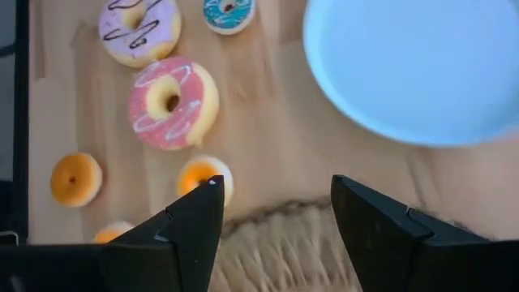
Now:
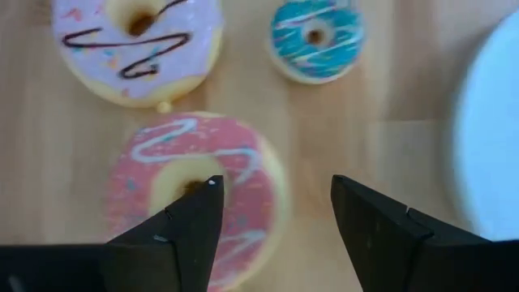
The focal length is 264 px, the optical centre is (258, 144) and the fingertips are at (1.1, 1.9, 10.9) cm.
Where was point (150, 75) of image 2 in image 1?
[143, 44]
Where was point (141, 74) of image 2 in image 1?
[138, 44]
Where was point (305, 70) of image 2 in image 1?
[221, 25]
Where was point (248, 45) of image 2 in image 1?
[197, 23]
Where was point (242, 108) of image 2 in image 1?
[197, 56]
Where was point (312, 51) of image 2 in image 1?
[223, 15]
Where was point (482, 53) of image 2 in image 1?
out of view
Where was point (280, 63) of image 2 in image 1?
[210, 26]
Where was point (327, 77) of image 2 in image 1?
[236, 26]
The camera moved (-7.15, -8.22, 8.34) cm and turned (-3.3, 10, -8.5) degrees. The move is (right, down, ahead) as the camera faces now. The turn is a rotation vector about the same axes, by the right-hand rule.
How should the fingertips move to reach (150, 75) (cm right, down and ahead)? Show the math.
Match in image 1: (143, 44)
Lens distortion: small
With the camera's turn undone = (143, 44) rotated by (3.3, -10, 8.5) degrees = (99, -6)
Parallax in y = -6 - 75 = -81 px
Pixels from centre = -6 - 144 = -150 px
Depth = (focal length × move down - pixels from centre × move ahead) / parallax = (264 × (-8.22) - (-150) × 8.34) / (-81) = (-2170.08 - (-1251)) / (-81) = -919.08 / (-81) = 11.3 cm
Right of the camera = (x - centre x) × depth / focal length = (150 - 258) × 11.3 / 264 = -4.6 cm
Down from the camera = (y - centre y) × depth / focal length = (75 - 144) × 11.3 / 264 = -3.0 cm
Offset = (right, down, depth) - fingertips = (-4.6, -3.0, 11.3) - (1.1, 1.9, 10.9) = (-5.7, -4.9, 0.4) cm
Between the fingers? no
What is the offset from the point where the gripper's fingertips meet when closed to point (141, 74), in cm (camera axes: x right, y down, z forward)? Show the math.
Match in image 1: (138, 44)
Lens distortion: small
With the camera's turn undone = (138, 44) rotated by (3.3, -10, 8.5) degrees = (93, -8)
Parallax in y = -8 - 74 = -82 px
Pixels from centre = -8 - 144 = -152 px
Depth = (focal length × move down - pixels from centre × move ahead) / parallax = (264 × (-8.22) - (-152) × 8.34) / (-82) = (-2170.08 - (-1267.68)) / (-82) = -902.4 / (-82) = 11.0 cm
Right of the camera = (x - centre x) × depth / focal length = (141 - 258) × 11.0 / 264 = -4.9 cm
Down from the camera = (y - centre y) × depth / focal length = (74 - 144) × 11.0 / 264 = -2.9 cm
Offset = (right, down, depth) - fingertips = (-4.9, -2.9, 11.0) - (1.1, 1.9, 10.9) = (-6.0, -4.8, 0.1) cm
Between the fingers? no
